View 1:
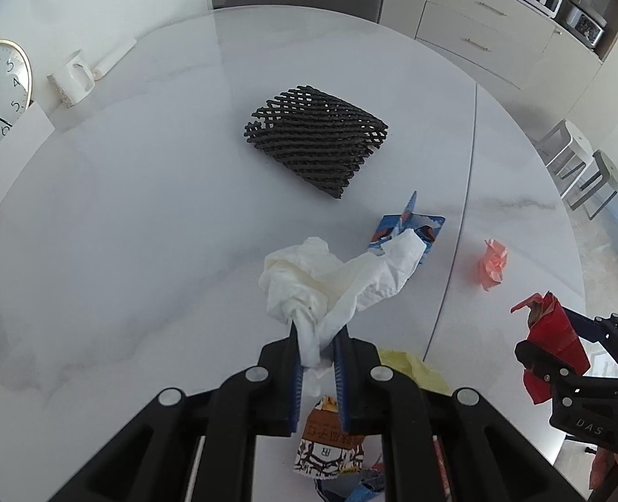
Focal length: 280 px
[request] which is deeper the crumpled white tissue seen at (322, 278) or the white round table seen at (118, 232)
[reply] the white round table
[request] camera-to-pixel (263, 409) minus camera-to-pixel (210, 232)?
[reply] -175 mm
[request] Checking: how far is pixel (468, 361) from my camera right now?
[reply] 201 mm
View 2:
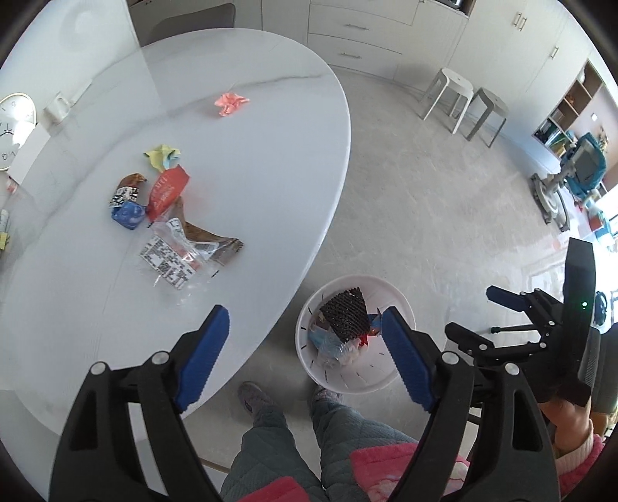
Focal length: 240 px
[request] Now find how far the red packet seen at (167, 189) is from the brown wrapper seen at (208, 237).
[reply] 78 mm
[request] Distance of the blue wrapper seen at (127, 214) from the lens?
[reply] 237 mm
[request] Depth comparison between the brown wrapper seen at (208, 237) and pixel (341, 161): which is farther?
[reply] pixel (341, 161)
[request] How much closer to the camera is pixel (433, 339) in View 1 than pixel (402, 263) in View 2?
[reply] 843 mm
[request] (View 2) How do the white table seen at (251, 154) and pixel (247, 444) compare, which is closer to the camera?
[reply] the white table seen at (251, 154)
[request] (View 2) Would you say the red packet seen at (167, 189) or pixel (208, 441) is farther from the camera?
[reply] pixel (208, 441)
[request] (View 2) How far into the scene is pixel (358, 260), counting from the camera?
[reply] 1047 mm
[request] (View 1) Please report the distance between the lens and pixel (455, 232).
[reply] 251 mm
